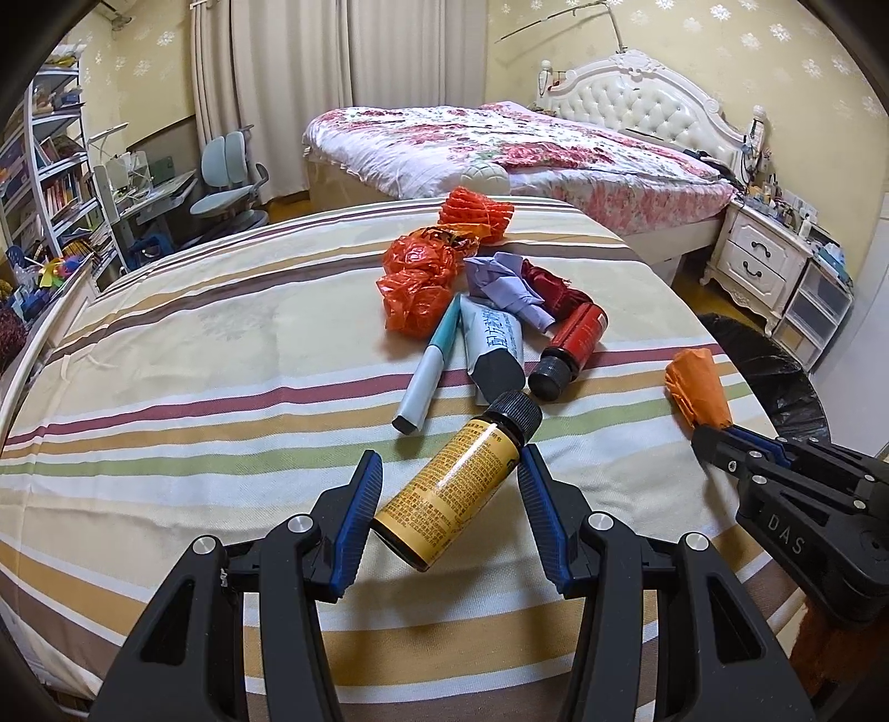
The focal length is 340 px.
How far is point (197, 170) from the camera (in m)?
1.638
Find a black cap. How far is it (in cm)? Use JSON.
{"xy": [510, 404], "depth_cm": 11.8}
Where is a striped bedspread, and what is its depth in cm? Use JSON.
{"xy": [226, 384], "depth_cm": 18.2}
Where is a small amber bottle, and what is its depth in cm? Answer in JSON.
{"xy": [424, 517], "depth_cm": 9.1}
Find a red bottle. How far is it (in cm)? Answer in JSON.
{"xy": [572, 347], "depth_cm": 17.0}
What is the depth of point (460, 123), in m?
1.189
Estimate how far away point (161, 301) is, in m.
0.262
